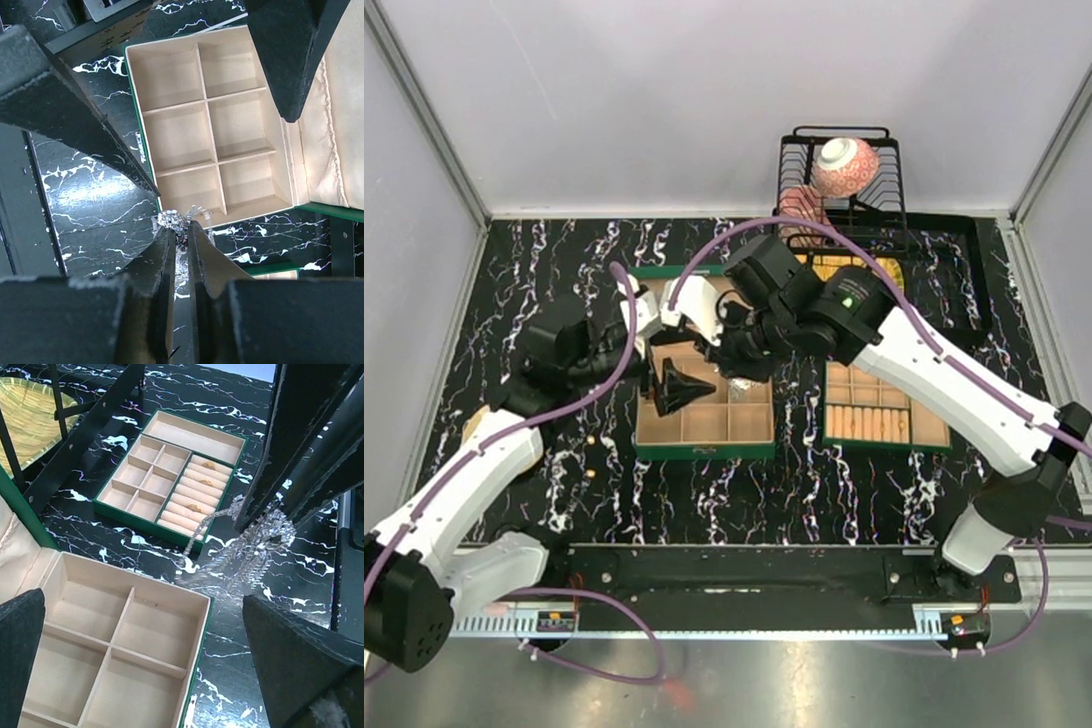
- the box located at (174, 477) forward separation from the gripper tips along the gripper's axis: 32.3 cm
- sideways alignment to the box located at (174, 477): right by 3.6 cm
